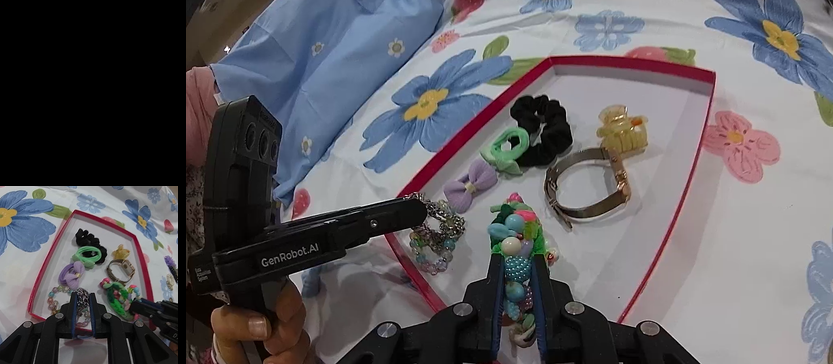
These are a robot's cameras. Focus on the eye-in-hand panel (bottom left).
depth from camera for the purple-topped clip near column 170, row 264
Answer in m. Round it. 0.40 m
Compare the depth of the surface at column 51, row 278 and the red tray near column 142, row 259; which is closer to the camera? the surface at column 51, row 278
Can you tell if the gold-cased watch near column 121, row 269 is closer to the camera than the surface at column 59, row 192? yes
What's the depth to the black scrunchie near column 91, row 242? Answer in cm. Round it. 23 cm
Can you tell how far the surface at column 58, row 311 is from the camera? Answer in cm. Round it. 14 cm
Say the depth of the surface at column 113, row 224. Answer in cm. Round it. 29 cm
